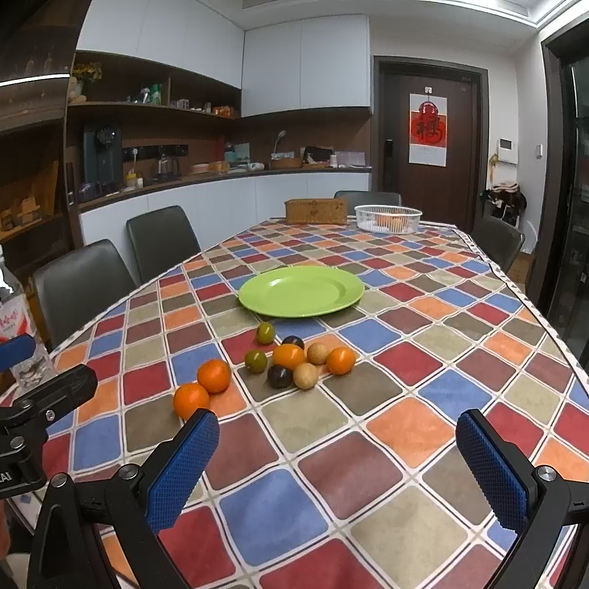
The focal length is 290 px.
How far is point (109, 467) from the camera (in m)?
0.19
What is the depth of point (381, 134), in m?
2.10
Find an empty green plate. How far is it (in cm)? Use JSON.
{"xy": [301, 290], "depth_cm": 53.5}
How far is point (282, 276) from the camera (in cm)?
57.3
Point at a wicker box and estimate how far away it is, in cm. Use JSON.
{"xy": [315, 210], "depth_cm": 112.7}
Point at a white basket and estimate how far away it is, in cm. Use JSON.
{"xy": [388, 218], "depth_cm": 96.6}
